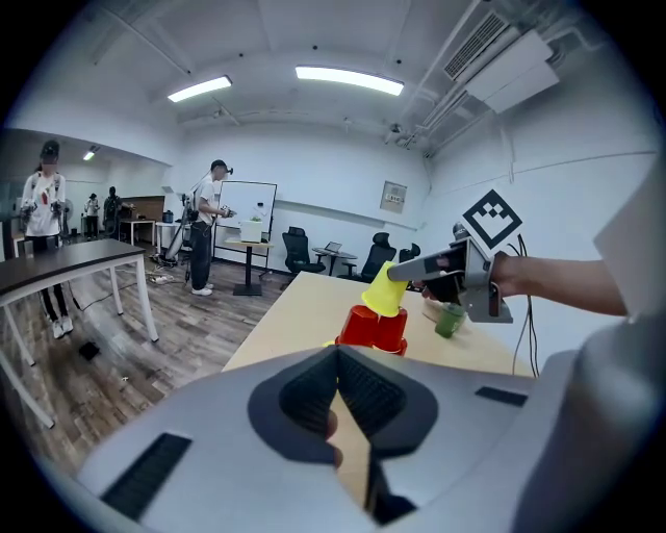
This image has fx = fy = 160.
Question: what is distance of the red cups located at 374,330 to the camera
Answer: 0.8 feet, roughly.

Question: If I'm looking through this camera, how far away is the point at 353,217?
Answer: Roughly 9.5 feet from the viewpoint.

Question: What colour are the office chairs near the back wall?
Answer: Black

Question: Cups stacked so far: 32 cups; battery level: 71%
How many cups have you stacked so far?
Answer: I have stacked 32 cups so far.

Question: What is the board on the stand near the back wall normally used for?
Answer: Writing and drawing with markers

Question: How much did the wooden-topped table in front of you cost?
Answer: I can't tell what the table cost from what I see.

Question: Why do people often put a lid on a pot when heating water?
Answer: A lid keeps the heat in, so the water boils faster.

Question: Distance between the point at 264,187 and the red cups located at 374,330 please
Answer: Looks like 10.2 feet.

